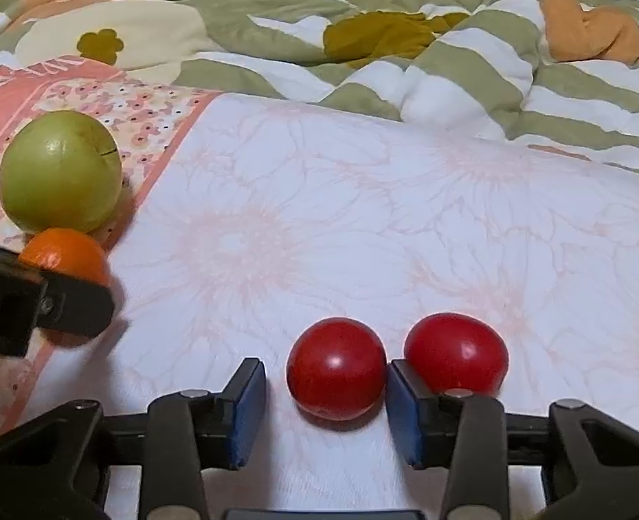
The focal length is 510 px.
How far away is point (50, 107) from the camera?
261 millimetres

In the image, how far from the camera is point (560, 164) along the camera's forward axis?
0.237 meters

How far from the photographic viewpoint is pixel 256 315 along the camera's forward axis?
0.603 ft

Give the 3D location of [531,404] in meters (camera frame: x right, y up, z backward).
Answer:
(0.073, -0.050, -0.162)

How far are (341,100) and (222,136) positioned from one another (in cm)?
26.5

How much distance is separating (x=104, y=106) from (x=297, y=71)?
37.1 cm

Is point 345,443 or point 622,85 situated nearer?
point 345,443

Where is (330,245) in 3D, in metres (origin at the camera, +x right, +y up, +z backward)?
(0.004, 0.006, -0.203)

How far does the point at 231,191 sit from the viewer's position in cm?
22.0

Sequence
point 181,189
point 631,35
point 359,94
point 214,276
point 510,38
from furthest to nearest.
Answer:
point 631,35 > point 510,38 > point 359,94 > point 181,189 > point 214,276

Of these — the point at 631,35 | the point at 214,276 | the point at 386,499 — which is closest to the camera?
the point at 386,499

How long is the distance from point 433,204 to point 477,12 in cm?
54.2

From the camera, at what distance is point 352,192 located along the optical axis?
0.220 meters

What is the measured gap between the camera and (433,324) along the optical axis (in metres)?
0.158

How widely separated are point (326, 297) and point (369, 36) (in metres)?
0.513

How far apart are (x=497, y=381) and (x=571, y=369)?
0.152 feet

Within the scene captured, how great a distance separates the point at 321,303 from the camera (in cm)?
18.7

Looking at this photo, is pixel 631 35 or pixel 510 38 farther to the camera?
pixel 631 35

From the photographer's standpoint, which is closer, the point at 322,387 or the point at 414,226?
the point at 322,387

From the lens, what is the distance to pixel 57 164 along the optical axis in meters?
0.173

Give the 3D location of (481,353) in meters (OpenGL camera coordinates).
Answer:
(0.048, -0.028, -0.145)

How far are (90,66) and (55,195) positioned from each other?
8.48 inches

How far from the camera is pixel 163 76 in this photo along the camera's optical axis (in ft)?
1.928
